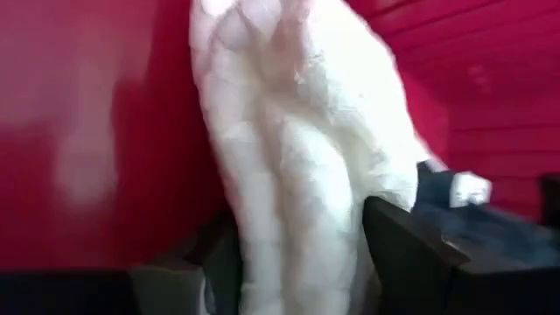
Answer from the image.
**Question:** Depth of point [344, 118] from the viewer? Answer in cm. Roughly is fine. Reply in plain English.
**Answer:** Along the camera's viewing axis, point [344, 118] is 9 cm out.

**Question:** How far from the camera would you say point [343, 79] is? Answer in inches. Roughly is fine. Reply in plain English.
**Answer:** From the viewpoint of this photo, point [343, 79] is 3 in away.

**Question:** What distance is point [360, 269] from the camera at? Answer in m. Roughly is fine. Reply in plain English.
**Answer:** In this image, the depth of point [360, 269] is roughly 0.09 m.

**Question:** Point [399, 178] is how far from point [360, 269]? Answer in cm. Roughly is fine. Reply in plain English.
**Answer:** The straight-line distance between point [360, 269] and point [399, 178] is 3 cm.

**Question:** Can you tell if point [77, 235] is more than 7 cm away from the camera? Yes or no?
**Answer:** Yes

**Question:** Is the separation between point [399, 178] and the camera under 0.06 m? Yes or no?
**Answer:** No

